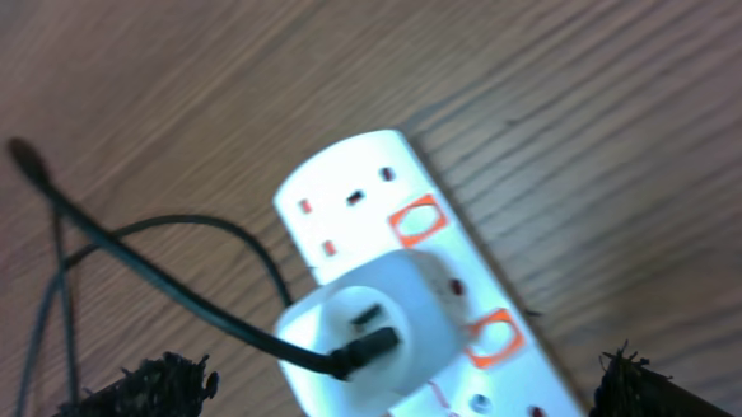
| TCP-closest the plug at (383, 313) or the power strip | plug |
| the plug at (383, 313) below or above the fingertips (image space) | above |
